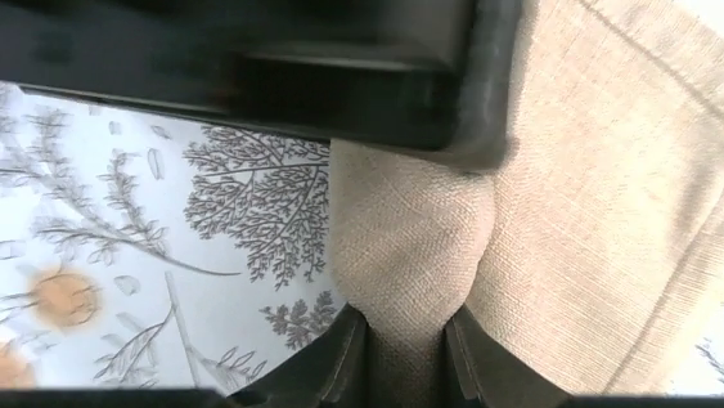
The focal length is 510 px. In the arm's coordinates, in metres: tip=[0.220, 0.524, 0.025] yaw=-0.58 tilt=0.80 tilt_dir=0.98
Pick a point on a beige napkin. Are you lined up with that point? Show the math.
Beige napkin: pixel (593, 254)
Going straight down, the gripper lands at: (407, 304)
Error right in the picture ≈ 0.057 m
Error up in the picture ≈ 0.015 m
Picture right, in the arm's axes = (cos(yaw), sin(yaw)) = (cos(-0.58), sin(-0.58)) = (0.836, -0.548)
Picture up, in the arm's axes = (-sin(yaw), cos(yaw)) = (0.548, 0.836)
Move = error right · picture right + error up · picture up = 0.057 · (0.836, -0.548) + 0.015 · (0.548, 0.836) = (0.056, -0.019) m
New position = tip + move = (0.220, 0.524) + (0.056, -0.019) = (0.276, 0.505) m
Length of the move = √(0.056² + (-0.019)²) = 0.059 m
Lined up (within 0.02 m)? 0.059 ≥ 0.02, so no
